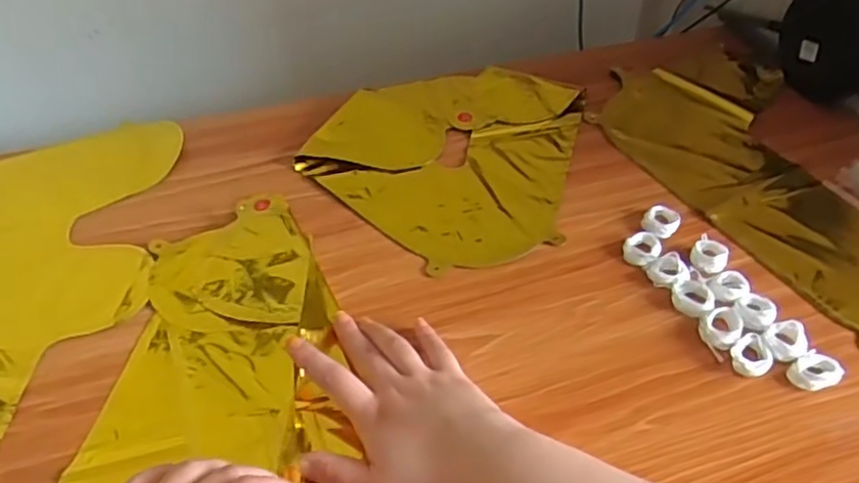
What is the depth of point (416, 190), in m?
0.644
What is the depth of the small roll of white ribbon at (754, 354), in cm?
47.6
